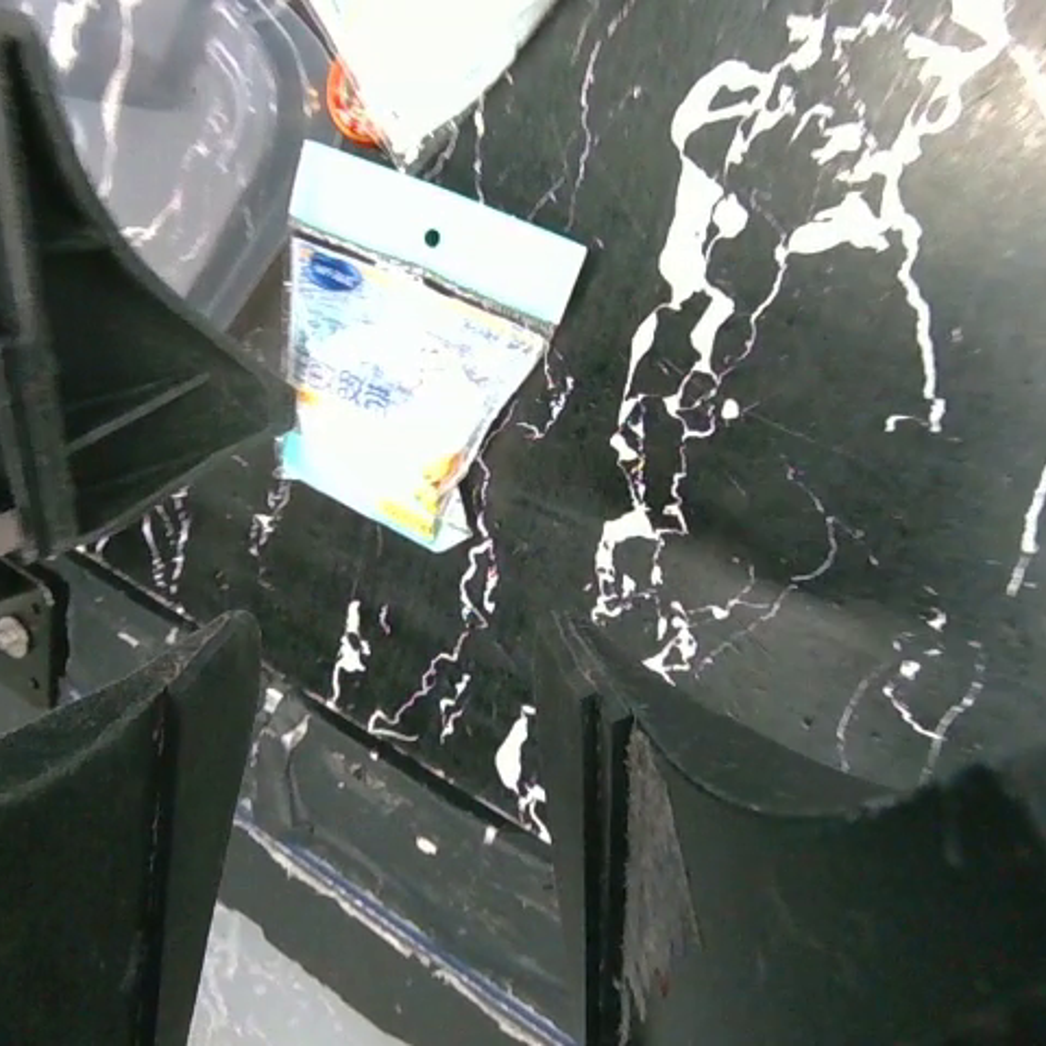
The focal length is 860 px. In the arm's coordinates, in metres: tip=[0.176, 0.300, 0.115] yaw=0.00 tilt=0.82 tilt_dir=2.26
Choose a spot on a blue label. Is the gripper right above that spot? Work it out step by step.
Blue label: at (332, 273)
Going straight down, the gripper lands at: (605, 511)
Offset right in the image ≈ -0.074 m
Offset up in the image ≈ 0.060 m
Image right, in the arm's axes = (cos(yaw), sin(yaw)) = (cos(0.00), sin(0.00)) = (1.000, 0.000)
Image up, in the arm's axes = (-sin(yaw), cos(yaw)) = (0.000, 1.000)
Move = offset right * image right + offset up * image up = -0.074 * (1.000, 0.000) + 0.060 * (0.000, 1.000) = (-0.074, 0.060) m
New position = tip + move = (0.176, 0.300) + (-0.074, 0.060) = (0.102, 0.360) m
Length of the move = sqrt((-0.074)^2 + 0.060^2) = 0.095 m
Lined up (within 0.02 m)? 0.095 >= 0.02, so no
